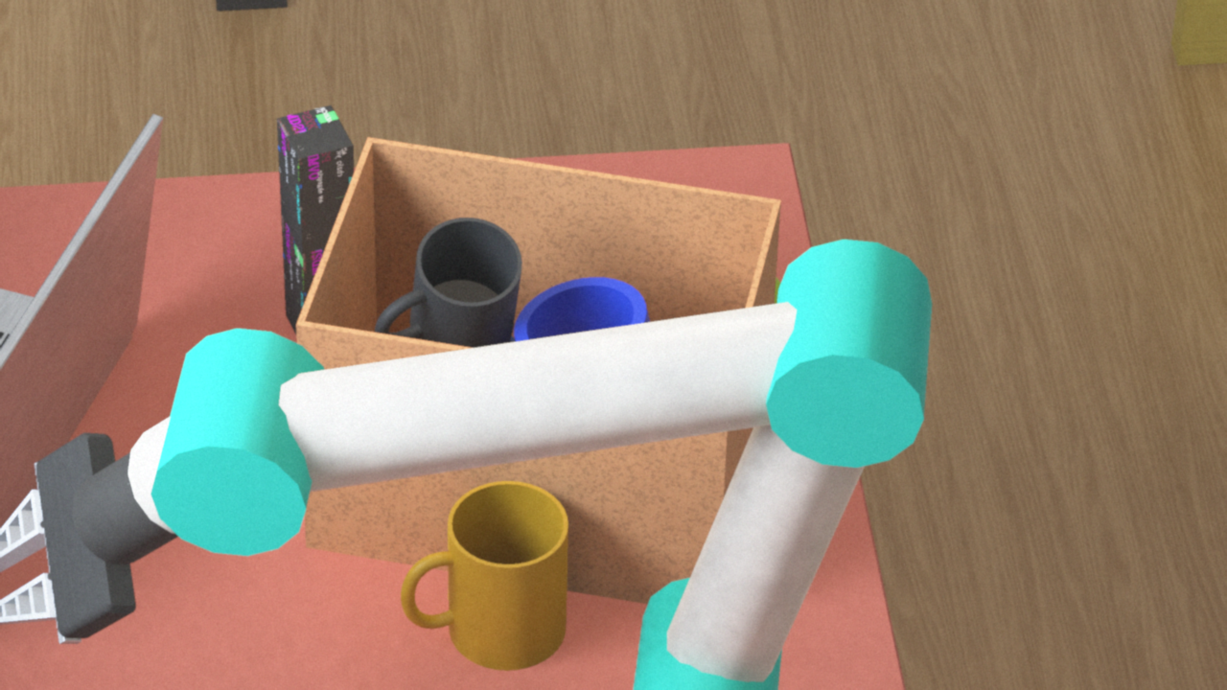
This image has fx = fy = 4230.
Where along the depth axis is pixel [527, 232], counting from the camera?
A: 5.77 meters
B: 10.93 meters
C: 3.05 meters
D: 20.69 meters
C
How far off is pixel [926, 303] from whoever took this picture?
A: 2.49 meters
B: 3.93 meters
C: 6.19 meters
A
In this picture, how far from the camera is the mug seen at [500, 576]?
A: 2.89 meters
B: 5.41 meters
A
